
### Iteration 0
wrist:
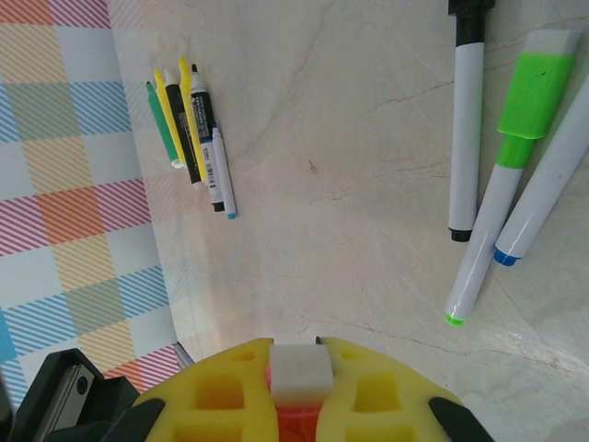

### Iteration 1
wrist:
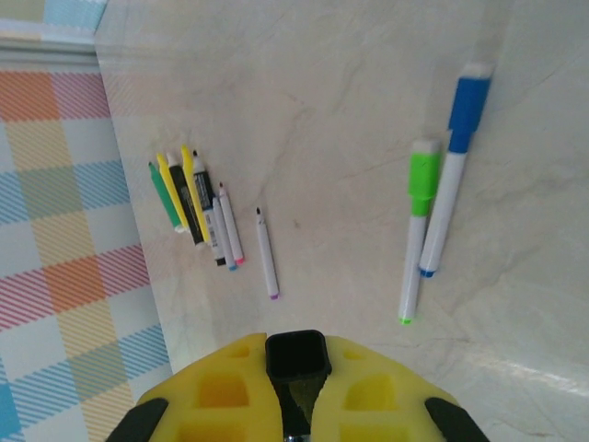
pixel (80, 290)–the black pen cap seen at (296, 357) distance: 72 cm.
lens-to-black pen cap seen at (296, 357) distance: 8 cm.
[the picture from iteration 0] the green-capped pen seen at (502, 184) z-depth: 13 cm.
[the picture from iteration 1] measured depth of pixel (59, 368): 65 cm.
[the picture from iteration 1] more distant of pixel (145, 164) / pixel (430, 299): Pixel (145, 164).
